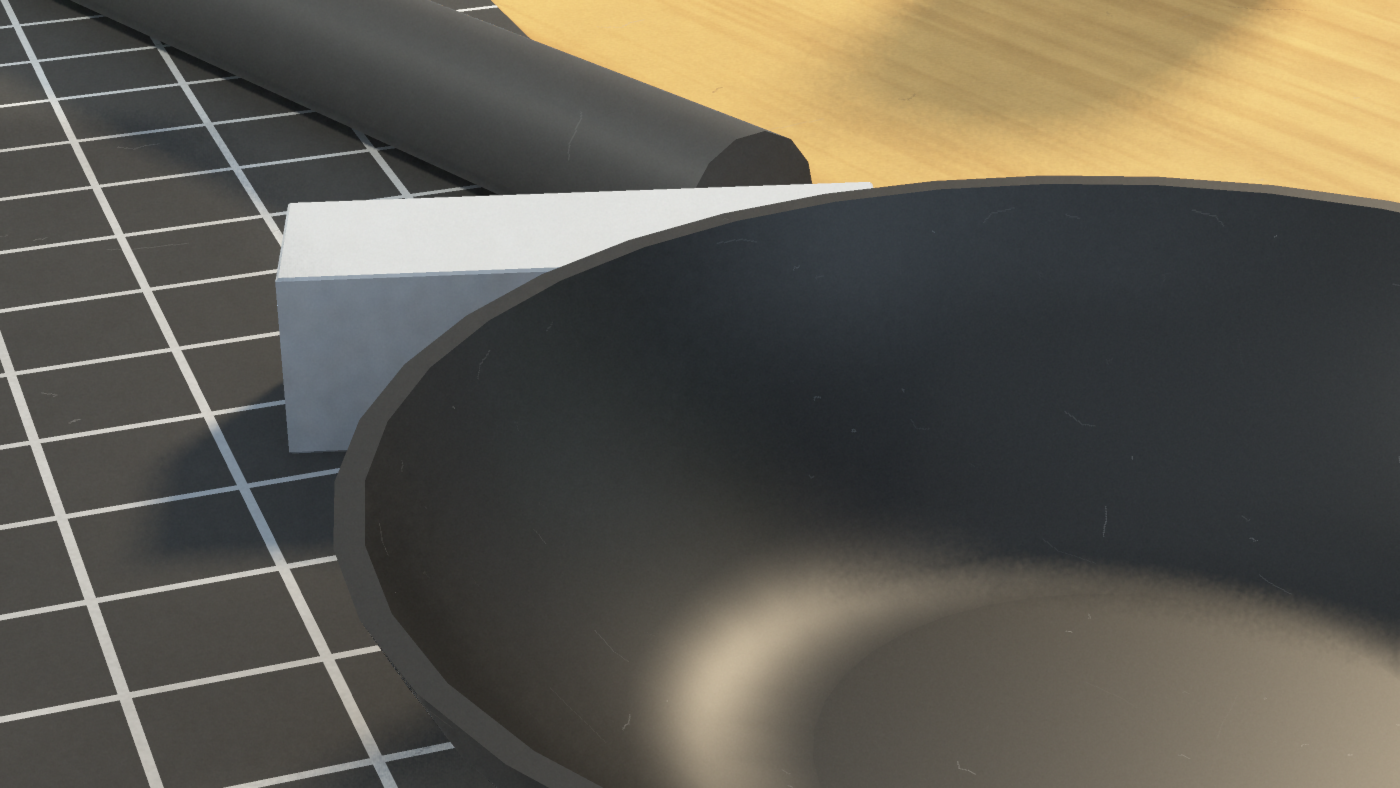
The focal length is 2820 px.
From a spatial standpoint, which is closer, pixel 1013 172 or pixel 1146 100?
pixel 1013 172

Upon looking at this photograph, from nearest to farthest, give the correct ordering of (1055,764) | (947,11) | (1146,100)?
(1055,764), (1146,100), (947,11)

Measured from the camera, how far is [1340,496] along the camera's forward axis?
0.33 metres

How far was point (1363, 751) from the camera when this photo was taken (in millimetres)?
294

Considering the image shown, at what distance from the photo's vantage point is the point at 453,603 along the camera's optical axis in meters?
0.28

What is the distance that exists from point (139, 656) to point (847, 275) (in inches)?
3.80

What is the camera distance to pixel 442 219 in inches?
14.84

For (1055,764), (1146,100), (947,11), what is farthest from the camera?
(947,11)

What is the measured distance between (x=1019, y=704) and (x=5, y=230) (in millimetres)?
208

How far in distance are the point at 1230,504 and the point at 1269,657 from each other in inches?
1.15

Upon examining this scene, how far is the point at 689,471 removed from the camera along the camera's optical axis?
328 millimetres

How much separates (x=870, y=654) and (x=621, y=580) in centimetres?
2.9

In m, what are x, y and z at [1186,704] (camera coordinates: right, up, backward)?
(0.052, -0.033, -0.303)

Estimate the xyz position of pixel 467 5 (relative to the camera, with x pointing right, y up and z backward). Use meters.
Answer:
(-0.045, 0.075, -0.547)

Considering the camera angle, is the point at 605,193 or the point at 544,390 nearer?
the point at 544,390

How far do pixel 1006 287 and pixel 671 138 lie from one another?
76mm

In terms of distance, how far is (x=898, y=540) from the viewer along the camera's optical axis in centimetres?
33.3

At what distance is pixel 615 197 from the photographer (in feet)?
1.26

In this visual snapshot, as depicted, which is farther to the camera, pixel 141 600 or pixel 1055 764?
pixel 141 600

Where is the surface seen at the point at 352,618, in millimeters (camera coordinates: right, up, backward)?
(-41, -26, -330)

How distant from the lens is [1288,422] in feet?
1.12

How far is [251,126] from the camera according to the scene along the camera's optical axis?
0.48 metres
